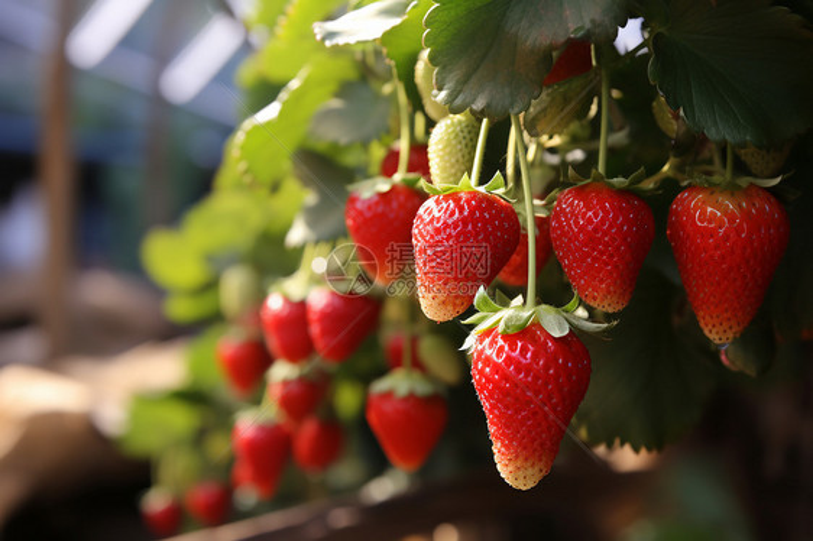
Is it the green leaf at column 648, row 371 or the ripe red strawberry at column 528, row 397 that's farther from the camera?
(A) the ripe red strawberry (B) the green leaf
B
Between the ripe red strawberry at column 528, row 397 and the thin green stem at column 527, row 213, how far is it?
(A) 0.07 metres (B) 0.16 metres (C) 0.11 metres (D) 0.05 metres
D
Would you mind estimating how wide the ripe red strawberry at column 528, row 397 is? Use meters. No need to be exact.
0.03 metres
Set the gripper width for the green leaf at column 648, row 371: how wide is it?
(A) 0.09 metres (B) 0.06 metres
B
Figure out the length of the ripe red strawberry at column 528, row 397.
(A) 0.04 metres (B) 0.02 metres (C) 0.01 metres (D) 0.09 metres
A
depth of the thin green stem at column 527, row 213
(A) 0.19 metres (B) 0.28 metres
B
